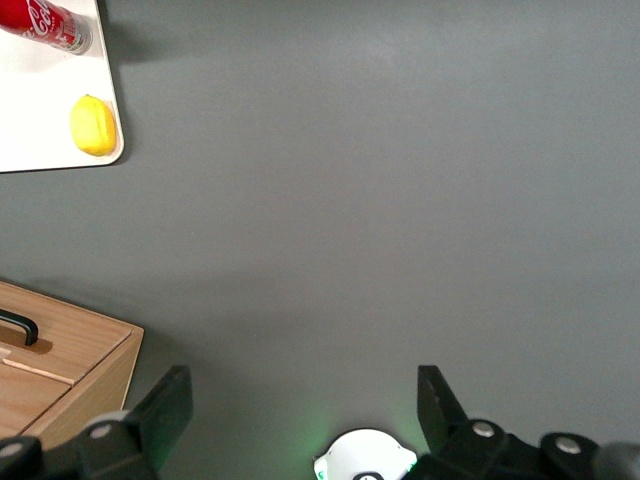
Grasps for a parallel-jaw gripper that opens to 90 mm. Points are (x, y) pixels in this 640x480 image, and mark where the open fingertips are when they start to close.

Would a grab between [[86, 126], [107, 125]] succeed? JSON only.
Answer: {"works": false, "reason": "too_narrow"}

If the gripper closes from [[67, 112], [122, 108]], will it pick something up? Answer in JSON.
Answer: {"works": true}

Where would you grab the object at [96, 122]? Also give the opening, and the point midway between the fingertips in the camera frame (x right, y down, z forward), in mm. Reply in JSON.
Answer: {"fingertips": [[66, 124], [128, 127]], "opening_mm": 89, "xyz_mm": [-330, -167, 556]}

